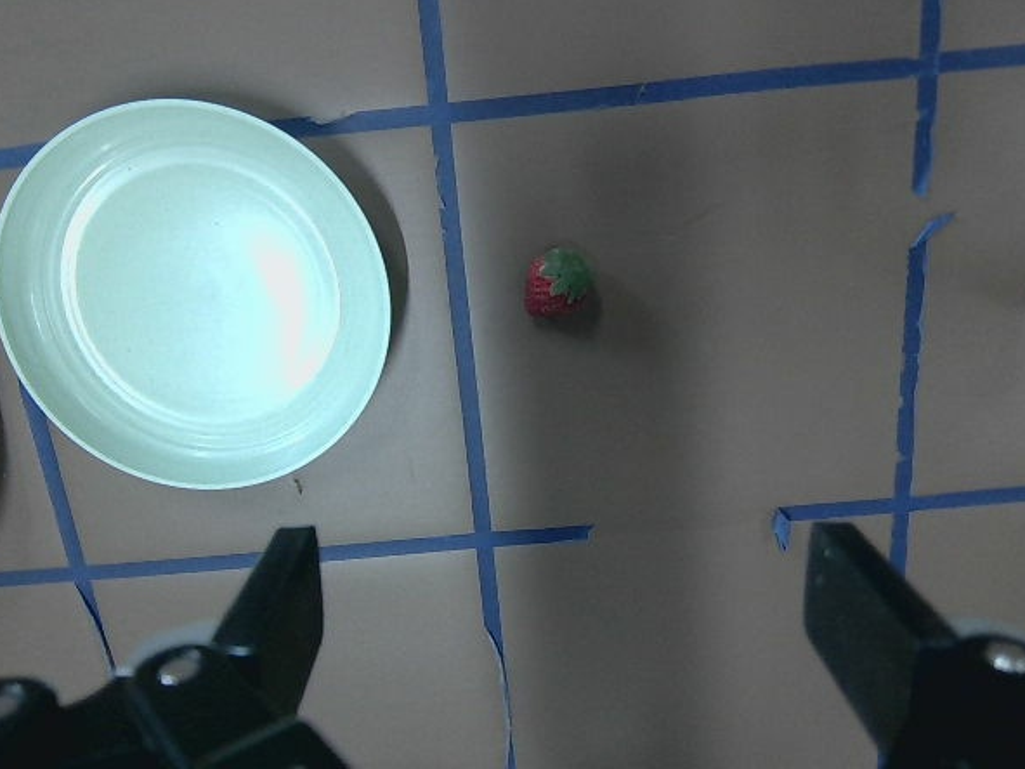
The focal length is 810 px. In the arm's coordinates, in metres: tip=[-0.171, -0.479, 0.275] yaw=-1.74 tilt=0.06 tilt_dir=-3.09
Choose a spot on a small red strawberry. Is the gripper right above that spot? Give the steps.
Small red strawberry: at (561, 278)
Spot straight below the gripper: (530, 296)
Error right in the picture ~ 0.014 m
Error up in the picture ~ 0.008 m
Picture right, in the arm's axes = (cos(yaw), sin(yaw)) = (cos(-1.74), sin(-1.74)) = (-0.168, -0.986)
Picture up, in the arm's axes = (-sin(yaw), cos(yaw)) = (0.986, -0.168)
Move = error right * picture right + error up * picture up = 0.014 * (-0.168, -0.986) + 0.008 * (0.986, -0.168) = (0.006, -0.015) m
Target = tip + move = (-0.171, -0.479) + (0.006, -0.015) = (-0.165, -0.494) m
Distance to move = sqrt(0.006**2 + (-0.015)**2) = 0.016 m
Lined up (within 0.02 m)? 0.016 < 0.02, so yes
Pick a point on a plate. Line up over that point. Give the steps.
Plate: at (189, 287)
Spot straight below the gripper: (530, 296)
Error right in the picture ~ -0.174 m
Error up in the picture ~ 0.003 m
Picture right, in the arm's axes = (cos(yaw), sin(yaw)) = (cos(-1.74), sin(-1.74)) = (-0.168, -0.986)
Picture up, in the arm's axes = (-sin(yaw), cos(yaw)) = (0.986, -0.168)
Move = error right * picture right + error up * picture up = -0.174 * (-0.168, -0.986) + 0.003 * (0.986, -0.168) = (0.032, 0.171) m
Target = tip + move = (-0.171, -0.479) + (0.032, 0.171) = (-0.139, -0.308) m
Distance to move = sqrt(0.032**2 + 0.171**2) = 0.174 m
Lined up before moving (within 0.02 m)? 0.174 >= 0.02, so no
